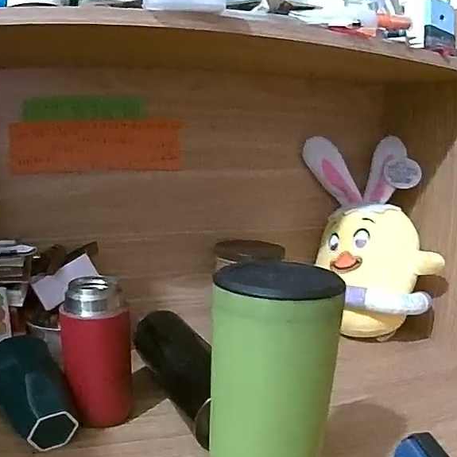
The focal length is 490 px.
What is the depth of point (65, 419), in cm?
38.0
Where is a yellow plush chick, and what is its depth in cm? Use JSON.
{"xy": [370, 246], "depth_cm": 57.5}
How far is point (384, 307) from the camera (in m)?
0.545
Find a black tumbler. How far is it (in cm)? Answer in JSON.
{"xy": [176, 354], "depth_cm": 45.0}
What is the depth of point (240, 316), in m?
0.218
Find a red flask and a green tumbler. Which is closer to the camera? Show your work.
Red flask: pixel (92, 314), depth ≈ 39.3 cm
Green tumbler: pixel (277, 314), depth ≈ 21.1 cm
Compare the depths: 21.1 < 39.3
Closer: green tumbler
